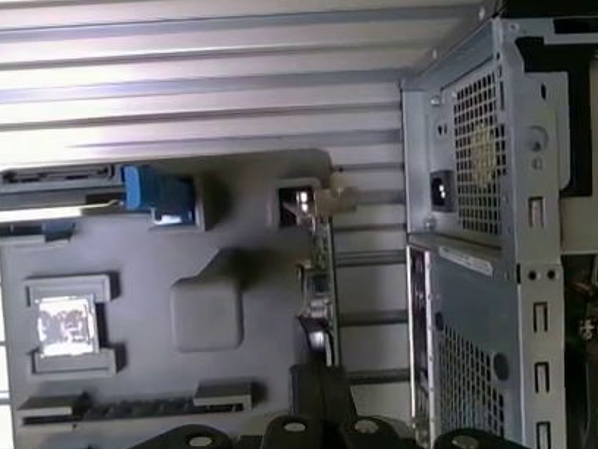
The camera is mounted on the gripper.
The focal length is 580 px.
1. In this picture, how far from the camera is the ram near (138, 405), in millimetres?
368
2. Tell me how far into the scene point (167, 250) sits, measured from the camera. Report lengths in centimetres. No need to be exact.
37
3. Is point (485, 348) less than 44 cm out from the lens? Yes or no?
yes
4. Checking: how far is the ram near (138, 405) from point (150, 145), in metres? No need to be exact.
0.17
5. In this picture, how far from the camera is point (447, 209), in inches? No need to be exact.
13
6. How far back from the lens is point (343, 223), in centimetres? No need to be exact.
38
